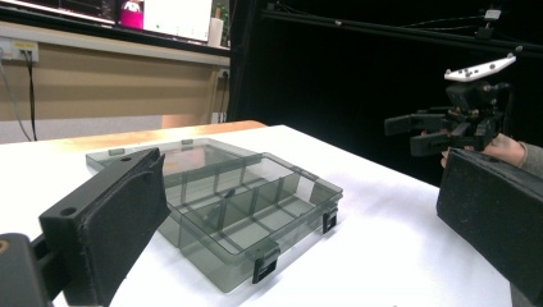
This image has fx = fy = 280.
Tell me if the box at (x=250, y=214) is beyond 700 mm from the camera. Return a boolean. False
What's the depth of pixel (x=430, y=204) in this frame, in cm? Around 46.0 cm
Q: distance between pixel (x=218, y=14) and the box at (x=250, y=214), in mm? Around 1792 mm
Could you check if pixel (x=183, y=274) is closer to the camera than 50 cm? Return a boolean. True
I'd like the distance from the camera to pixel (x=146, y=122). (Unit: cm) Around 166.8 cm
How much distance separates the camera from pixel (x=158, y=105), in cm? Around 168.0 cm
